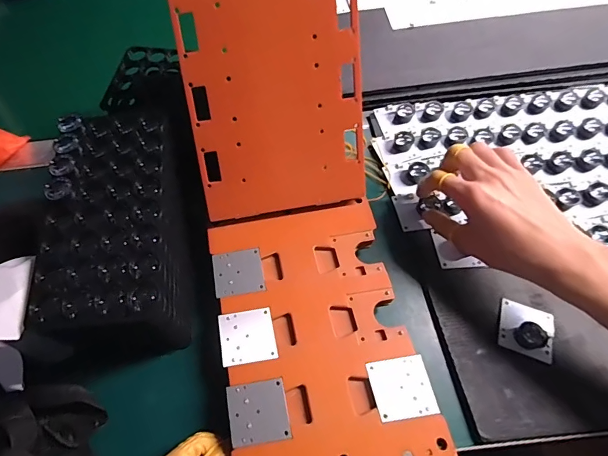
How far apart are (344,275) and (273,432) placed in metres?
0.15

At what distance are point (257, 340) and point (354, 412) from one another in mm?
96

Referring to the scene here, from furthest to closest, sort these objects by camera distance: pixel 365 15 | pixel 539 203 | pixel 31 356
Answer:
pixel 365 15, pixel 539 203, pixel 31 356

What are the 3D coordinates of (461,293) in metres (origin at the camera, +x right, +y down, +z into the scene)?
(0.149, 0.062, 0.424)

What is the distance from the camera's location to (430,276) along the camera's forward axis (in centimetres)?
43.0

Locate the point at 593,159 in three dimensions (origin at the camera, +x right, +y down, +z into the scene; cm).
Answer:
(31.6, -7.9, 49.1)

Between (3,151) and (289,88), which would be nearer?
(289,88)

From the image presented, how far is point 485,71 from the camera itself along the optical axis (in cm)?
52.9

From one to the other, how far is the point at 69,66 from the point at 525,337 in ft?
2.76

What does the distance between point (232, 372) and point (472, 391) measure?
0.21 metres

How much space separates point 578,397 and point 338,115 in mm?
315

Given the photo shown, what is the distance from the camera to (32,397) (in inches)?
12.63

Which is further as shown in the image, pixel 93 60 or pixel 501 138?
pixel 93 60

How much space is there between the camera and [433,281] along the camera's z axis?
42.8 cm

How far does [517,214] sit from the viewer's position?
362 millimetres

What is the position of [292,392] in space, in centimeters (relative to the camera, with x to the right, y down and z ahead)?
(-1.3, 13.6, 34.4)

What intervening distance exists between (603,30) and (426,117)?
0.28 meters

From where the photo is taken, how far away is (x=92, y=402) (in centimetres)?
34.1

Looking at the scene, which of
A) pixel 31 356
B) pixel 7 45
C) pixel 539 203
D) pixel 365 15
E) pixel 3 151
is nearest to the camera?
pixel 31 356

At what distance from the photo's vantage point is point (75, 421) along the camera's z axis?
332 millimetres

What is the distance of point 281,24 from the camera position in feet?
1.10

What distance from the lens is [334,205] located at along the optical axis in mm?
422

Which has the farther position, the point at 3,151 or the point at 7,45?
the point at 7,45
